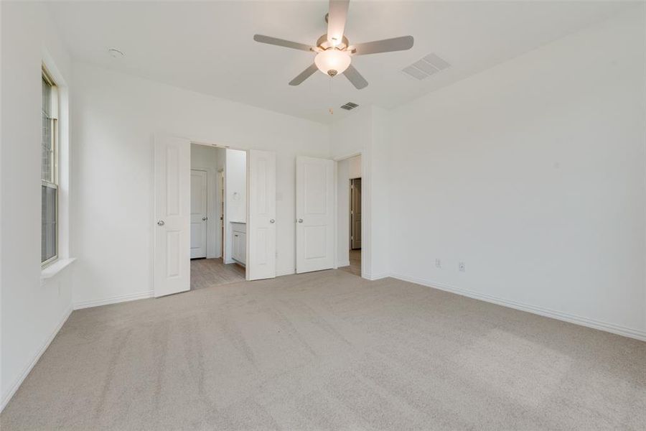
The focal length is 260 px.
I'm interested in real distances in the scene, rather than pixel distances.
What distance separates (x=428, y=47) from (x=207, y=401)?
135 inches

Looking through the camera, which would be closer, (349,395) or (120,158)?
(349,395)

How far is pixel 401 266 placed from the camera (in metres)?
4.13

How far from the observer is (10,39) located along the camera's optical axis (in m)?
1.54

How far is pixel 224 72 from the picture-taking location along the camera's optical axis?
10.3 feet

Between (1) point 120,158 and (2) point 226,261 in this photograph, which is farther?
(2) point 226,261

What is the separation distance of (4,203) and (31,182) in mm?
427

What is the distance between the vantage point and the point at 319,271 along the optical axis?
4605 mm

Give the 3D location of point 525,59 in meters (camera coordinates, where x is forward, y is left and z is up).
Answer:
(2.76, -2.12, 1.63)

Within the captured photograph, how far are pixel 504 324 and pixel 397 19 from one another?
2.90 m

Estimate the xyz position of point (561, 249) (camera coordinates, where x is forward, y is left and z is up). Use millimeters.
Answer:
(2549, -2307, -330)

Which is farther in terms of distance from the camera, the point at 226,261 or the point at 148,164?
the point at 226,261

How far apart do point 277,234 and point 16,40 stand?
3.28m

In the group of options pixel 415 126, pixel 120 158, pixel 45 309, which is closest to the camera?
pixel 45 309

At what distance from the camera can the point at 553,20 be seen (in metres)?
2.30

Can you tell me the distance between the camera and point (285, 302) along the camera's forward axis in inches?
119

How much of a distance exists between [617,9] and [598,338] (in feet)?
8.95

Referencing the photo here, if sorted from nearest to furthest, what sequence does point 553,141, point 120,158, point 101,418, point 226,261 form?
1. point 101,418
2. point 553,141
3. point 120,158
4. point 226,261

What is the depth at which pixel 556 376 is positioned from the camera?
1670mm

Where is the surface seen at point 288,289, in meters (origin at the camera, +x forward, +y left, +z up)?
(3.54, 0.46, -1.00)

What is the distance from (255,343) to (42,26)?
2.96 m

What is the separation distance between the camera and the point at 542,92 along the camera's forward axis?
2656mm

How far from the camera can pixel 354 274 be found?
173 inches
